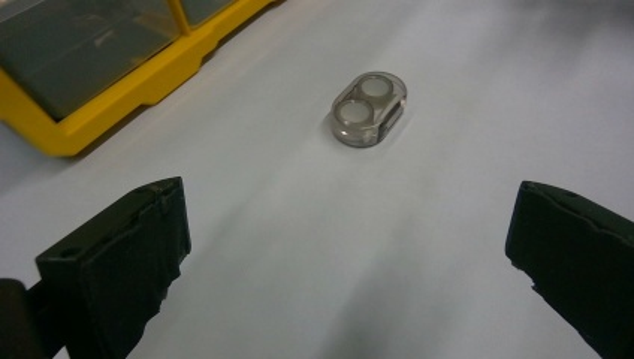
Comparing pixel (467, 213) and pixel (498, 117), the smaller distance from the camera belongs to pixel (467, 213).
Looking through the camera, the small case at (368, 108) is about 22.3cm away.
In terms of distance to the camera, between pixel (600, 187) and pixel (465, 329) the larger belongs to pixel (600, 187).
